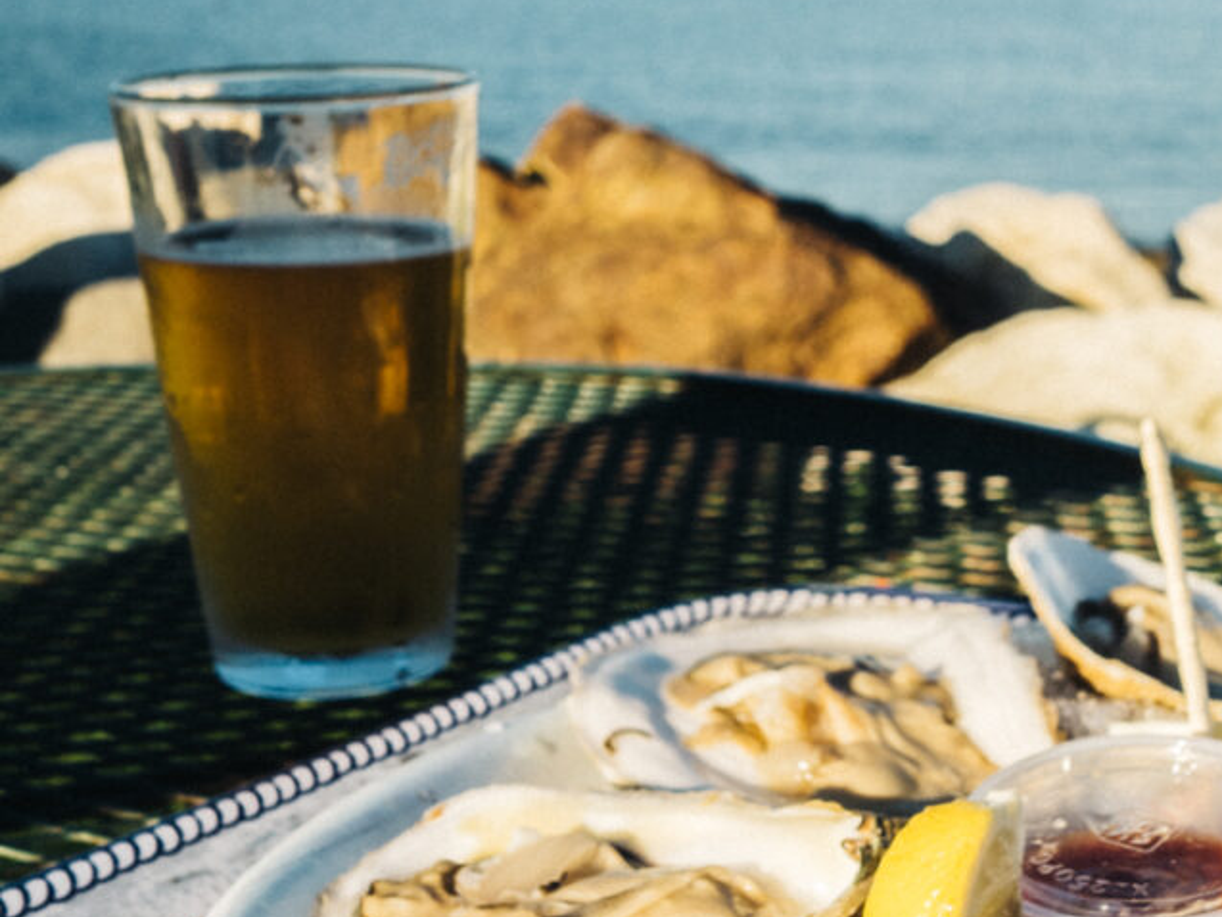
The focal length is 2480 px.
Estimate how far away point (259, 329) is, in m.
0.57
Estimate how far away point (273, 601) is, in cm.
59.5
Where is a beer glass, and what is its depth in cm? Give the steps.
Pixel: (309, 355)
Edges: (290, 70), (336, 691)
Apparent size = √((336 − 290)² + (691 − 70)²) = 623 px
Actual size ≈ 14.7 cm
Distance = focal length × actual size / apparent size = 2480 × 14.7 / 623 = 58.5 cm
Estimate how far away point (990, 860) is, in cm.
40.8
